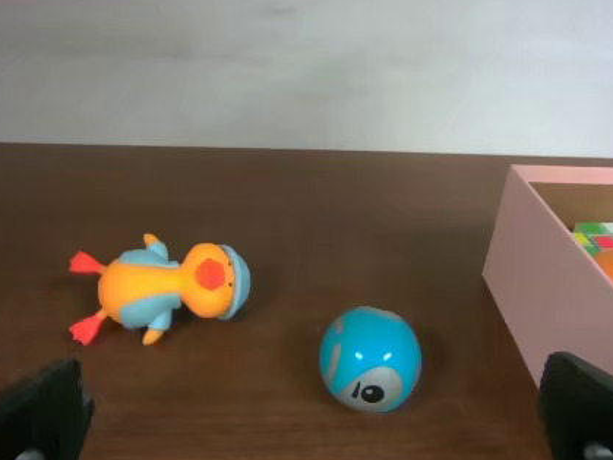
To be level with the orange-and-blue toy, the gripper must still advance 7.4 inches.
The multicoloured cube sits 13.1 inches from the gripper's fingertips.
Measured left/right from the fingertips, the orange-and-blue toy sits 4.5 inches to the left.
